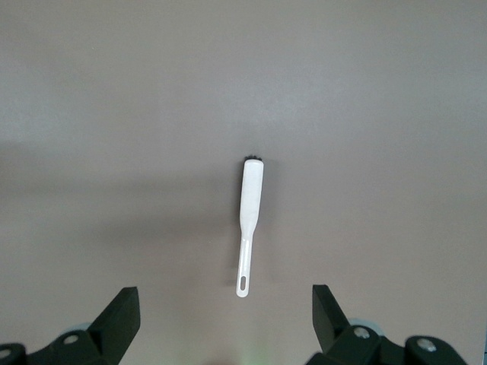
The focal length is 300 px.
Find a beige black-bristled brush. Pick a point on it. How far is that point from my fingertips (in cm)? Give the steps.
Where the fingertips would meet: at (225, 290), depth ~ 16.4 cm
Beige black-bristled brush: at (249, 220), depth ~ 60.2 cm
Forward = object depth - fingertip depth = 60.2 - 16.4 = 43.8 cm
Right of the fingertips ~ 2.0 cm
Down from the fingertips ~ 1.6 cm
Distance = sqrt(forward**2 + right**2 + down**2) = sqrt(43.8**2 + 2.0**2 + 1.6**2) = 43.9 cm
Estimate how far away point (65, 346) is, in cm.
10.0
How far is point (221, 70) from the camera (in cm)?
59.3
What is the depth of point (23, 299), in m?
0.66
